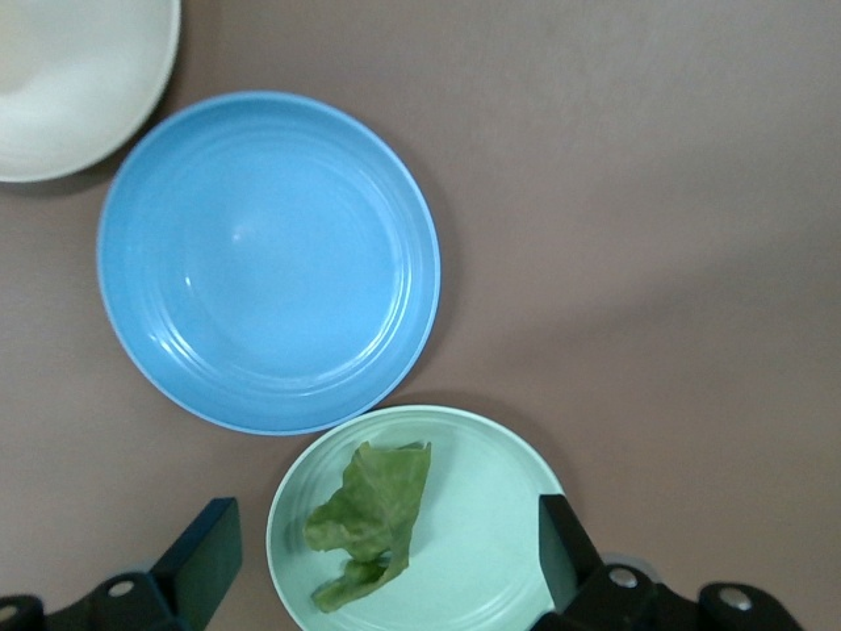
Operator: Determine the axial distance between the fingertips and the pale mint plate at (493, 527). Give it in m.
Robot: 0.168 metres
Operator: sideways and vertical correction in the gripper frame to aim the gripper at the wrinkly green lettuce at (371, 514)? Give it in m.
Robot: Left: 0.021 metres; down: 0.081 metres
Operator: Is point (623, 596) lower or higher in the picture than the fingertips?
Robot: Lower
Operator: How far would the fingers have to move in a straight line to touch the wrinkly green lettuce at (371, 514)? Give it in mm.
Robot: 167 millimetres
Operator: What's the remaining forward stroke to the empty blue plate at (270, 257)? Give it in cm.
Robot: 15.9 centimetres
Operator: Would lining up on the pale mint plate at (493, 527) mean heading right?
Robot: Yes
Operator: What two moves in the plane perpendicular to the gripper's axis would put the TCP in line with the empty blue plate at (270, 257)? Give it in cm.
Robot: Left: 8.2 centimetres; up: 7.9 centimetres
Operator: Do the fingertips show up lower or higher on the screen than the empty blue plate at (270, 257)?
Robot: Lower
